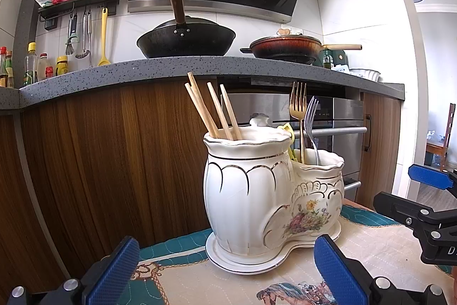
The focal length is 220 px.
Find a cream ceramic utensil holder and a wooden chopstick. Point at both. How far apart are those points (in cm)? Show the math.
Cream ceramic utensil holder: at (265, 201), depth ≈ 18.5 cm
Wooden chopstick: at (226, 99), depth ≈ 24.0 cm
Difference across the image ≈ 11.6 cm
Depth difference = 24.0 - 18.5 = 5.5 cm
Distance = √(difference across the image² + depth difference²) = √(11.6² + 5.5²) = 12.8 cm
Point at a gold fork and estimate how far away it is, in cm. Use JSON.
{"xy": [297, 106], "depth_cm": 30.0}
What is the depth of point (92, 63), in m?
0.74
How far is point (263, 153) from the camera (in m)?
0.18
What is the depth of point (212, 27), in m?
0.57
